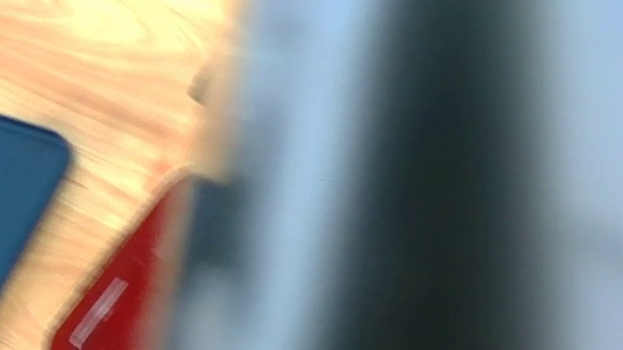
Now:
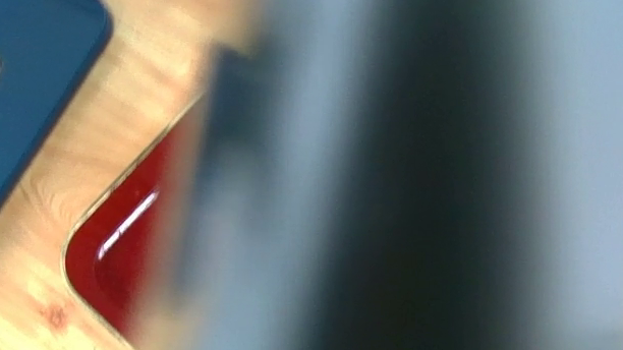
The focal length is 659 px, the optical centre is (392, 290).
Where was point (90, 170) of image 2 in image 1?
[63, 276]
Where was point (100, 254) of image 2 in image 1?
[77, 343]
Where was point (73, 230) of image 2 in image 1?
[51, 327]
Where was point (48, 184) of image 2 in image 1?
[28, 293]
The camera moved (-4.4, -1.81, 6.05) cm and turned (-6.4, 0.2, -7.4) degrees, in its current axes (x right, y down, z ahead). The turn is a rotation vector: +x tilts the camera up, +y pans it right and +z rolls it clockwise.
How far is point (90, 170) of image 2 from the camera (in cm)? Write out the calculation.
Match in image 1: (63, 276)
Lens distortion: small
Corrected for the turn = (63, 276) rotated by (6.4, -0.2, 7.4) degrees = (65, 159)
Disparity in x = 65 - 90 = -25 px
Pixels from centre = 65 - 392 = -327 px
Depth = (focal length * move right - pixels from centre * move ahead) / disparity = (659 * (-4.4) - (-327) * 6.05) / (-25) = (-2899.6 - (-1978.35)) / (-25) = -921.25 / (-25) = 36.9 cm
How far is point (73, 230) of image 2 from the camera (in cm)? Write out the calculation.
Match in image 1: (51, 327)
Lens distortion: small
Corrected for the turn = (51, 327) rotated by (6.4, -0.2, 7.4) degrees = (50, 209)
Disparity in x = 50 - 73 = -23 px
Pixels from centre = 50 - 392 = -342 px
Depth = (focal length * move right - pixels from centre * move ahead) / disparity = (659 * (-4.4) - (-342) * 6.05) / (-23) = (-2899.6 - (-2069.1)) / (-23) = -830.5 / (-23) = 36.1 cm
